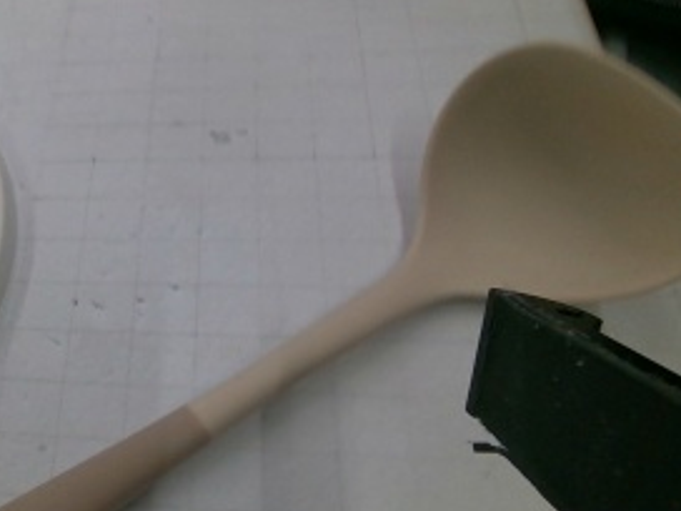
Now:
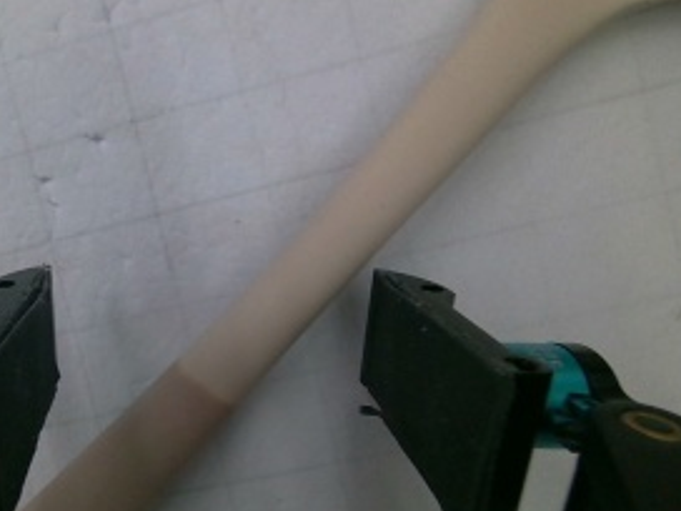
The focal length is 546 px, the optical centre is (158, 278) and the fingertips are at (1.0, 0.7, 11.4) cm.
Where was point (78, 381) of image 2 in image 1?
[118, 416]
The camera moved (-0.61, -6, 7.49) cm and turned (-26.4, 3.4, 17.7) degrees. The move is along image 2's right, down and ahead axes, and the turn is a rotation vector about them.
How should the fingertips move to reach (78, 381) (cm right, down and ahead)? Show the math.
Same point in image 1: (118, 416)
Lens distortion: small
Without the rotation = (118, 416) rotated by (26.4, -3.4, -17.7) degrees = (91, 175)
Parallax in y = 175 - 381 = -206 px
Pixels from centre = 175 - 278 = -103 px
Depth = (focal length * move down - pixels from centre * move ahead) / parallax = (546 * (-6) - (-103) * 7.49) / (-206) = (-3276 - (-771.47)) / (-206) = -2504.53 / (-206) = 12.2 cm
Right of the camera = (x - centre x) * depth / focal length = (78 - 158) * 12.2 / 546 = -1.8 cm
Down from the camera = (y - centre y) * depth / focal length = (381 - 278) * 12.2 / 546 = 2.3 cm
Offset = (right, down, depth) - fingertips = (-1.8, 2.3, 12.2) - (1.0, 0.7, 11.4) = (-2.8, 1.6, 0.8) cm
Between the fingers? maybe
